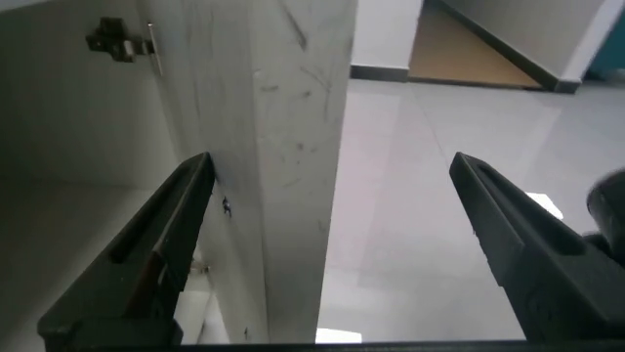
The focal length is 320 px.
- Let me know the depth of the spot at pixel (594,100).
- 164 cm.
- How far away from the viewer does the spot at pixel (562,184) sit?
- Maybe 104 cm.
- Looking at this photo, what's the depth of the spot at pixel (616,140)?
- About 131 cm.
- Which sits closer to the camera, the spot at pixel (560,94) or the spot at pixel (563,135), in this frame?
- The spot at pixel (563,135) is nearer.
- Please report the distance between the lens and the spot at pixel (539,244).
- Its depth is about 8 cm.
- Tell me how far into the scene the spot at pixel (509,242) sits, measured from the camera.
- Looks like 9 cm.
